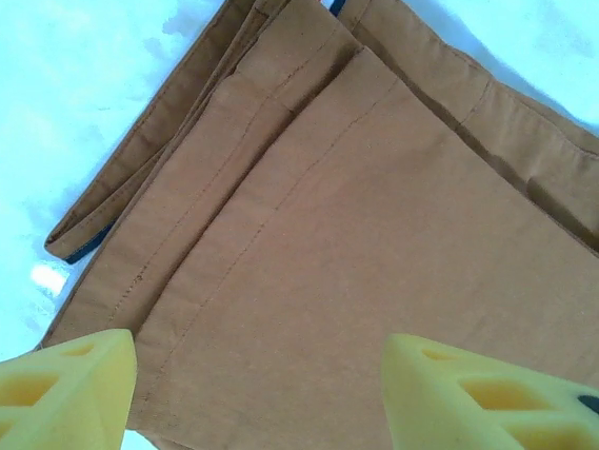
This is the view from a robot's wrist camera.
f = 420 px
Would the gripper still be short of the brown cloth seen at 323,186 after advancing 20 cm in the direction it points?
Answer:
no
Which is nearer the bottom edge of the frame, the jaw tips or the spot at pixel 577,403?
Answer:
the spot at pixel 577,403
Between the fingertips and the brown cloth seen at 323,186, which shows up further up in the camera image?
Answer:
the brown cloth seen at 323,186
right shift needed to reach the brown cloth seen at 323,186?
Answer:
yes
